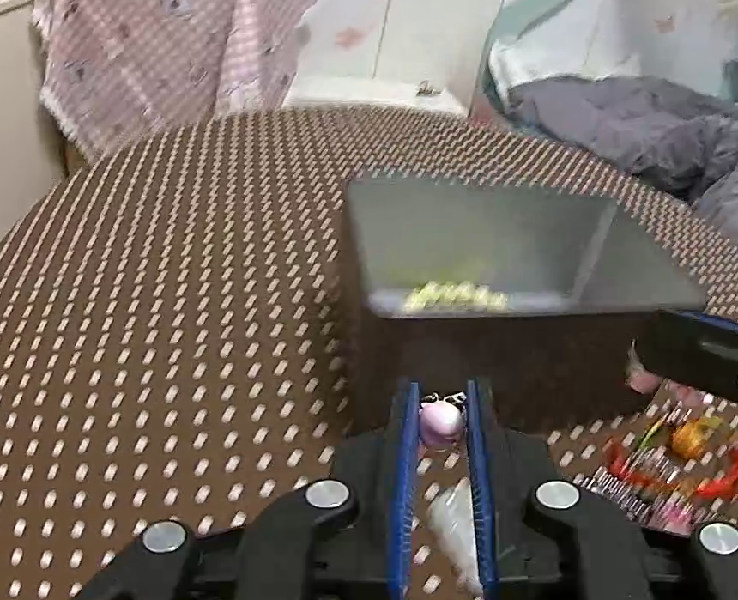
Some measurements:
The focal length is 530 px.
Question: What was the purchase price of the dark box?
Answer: The photo cannot show that.

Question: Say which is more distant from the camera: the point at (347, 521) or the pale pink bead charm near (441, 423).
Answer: the pale pink bead charm near (441, 423)

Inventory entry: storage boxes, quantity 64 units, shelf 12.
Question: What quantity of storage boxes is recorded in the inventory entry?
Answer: The recorded quantity is 64 units.

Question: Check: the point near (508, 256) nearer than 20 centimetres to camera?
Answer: no

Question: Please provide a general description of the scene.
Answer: A gripper with blue-edged jaws holds a small pink, rounded item above a brown surface patterned with pale marks. A dark, open box with something yellowish inside stands just beyond it, and a colorful assortment of small items lies to the right. Pink checked fabric and a heap of grey fabric are visible in the background.

